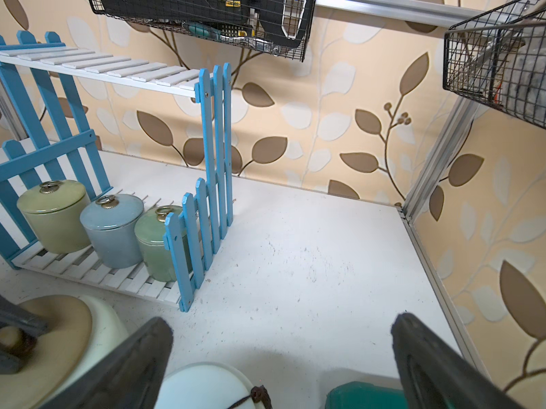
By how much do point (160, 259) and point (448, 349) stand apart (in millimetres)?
345

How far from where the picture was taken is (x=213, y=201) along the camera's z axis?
388 millimetres

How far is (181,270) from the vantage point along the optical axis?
12.41 inches

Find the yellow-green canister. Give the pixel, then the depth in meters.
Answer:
(55, 216), 0.350 meters

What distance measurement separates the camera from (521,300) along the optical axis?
13.20 inches

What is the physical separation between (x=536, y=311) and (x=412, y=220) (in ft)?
1.108

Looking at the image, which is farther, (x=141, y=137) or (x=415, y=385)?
(x=141, y=137)

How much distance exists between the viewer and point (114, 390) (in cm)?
7.2

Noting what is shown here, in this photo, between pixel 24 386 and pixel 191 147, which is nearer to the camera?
pixel 24 386

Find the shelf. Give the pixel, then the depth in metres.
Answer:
[210, 141], 0.336 metres

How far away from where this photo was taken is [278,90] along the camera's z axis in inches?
22.06

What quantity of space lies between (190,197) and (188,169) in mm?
402

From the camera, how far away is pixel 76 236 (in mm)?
386

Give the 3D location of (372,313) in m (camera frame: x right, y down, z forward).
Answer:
(0.169, 0.171, 0.386)

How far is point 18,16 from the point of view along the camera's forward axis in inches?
21.90

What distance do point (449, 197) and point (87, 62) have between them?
2.361ft

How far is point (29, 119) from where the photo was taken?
36.1cm

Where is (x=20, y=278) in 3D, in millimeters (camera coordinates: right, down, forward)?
(-394, 108, 371)

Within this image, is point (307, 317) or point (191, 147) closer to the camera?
point (307, 317)
